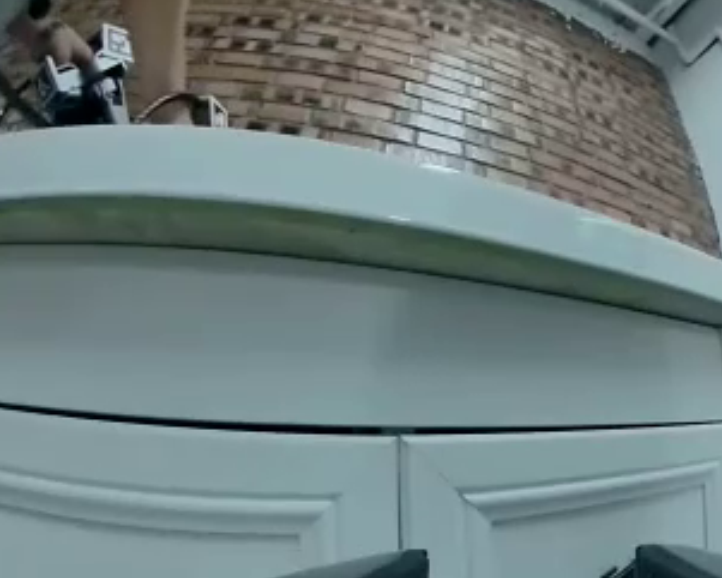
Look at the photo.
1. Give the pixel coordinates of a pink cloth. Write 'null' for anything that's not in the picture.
null
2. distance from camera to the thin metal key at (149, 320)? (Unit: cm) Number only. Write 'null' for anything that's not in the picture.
null
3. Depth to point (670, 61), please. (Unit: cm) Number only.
131.9
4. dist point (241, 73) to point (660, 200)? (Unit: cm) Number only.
131.3
